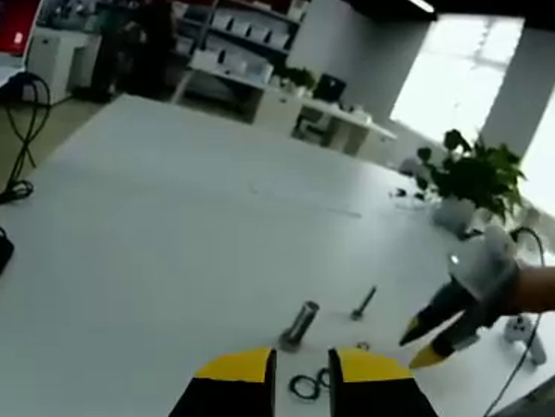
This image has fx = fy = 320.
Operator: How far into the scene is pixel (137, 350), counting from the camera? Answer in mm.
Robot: 279 millimeters
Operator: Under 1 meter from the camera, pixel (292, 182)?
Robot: yes
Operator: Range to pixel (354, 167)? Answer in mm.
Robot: 1250 millimeters
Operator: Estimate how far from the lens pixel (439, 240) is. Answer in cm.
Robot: 87.9 centimeters
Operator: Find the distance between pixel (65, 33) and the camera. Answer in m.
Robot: 2.779 meters
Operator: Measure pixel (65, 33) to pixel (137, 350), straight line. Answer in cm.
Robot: 415.0 centimeters
